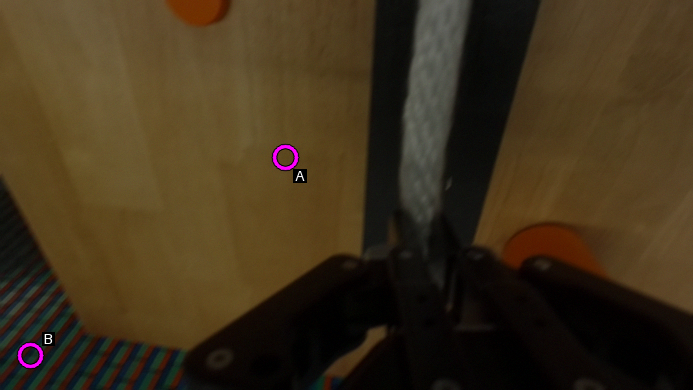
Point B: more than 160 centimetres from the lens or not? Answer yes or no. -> no
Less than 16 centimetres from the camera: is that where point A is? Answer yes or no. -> no
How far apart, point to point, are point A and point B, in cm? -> about 83.3 centimetres
